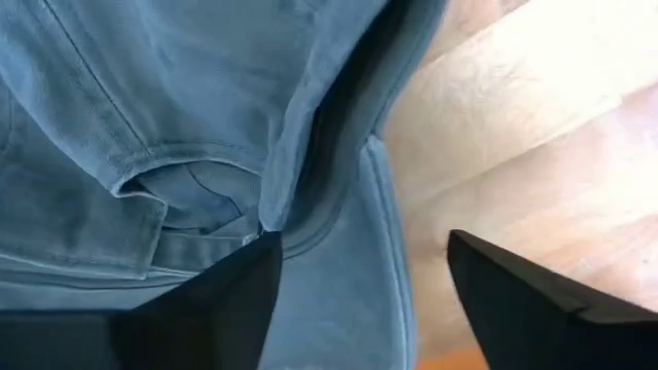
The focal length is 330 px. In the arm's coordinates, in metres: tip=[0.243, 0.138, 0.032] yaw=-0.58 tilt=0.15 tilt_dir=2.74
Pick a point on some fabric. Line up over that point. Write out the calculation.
Fabric: at (172, 109)
Where the gripper would land: (363, 237)
Error right in the picture ~ -0.068 m
Error up in the picture ~ 0.040 m
Picture right, in the arm's axes = (cos(yaw), sin(yaw)) = (cos(-0.58), sin(-0.58)) = (0.836, -0.548)
Picture up, in the arm's axes = (-sin(yaw), cos(yaw)) = (0.548, 0.836)
Move = error right * picture right + error up * picture up = -0.068 * (0.836, -0.548) + 0.040 * (0.548, 0.836) = (-0.035, 0.071) m
New position = tip + move = (0.243, 0.138) + (-0.035, 0.071) = (0.208, 0.209) m
Distance to move = sqrt((-0.035)**2 + 0.071**2) = 0.079 m
Lined up to begin with (within 0.02 m)? 0.079 >= 0.02, so no
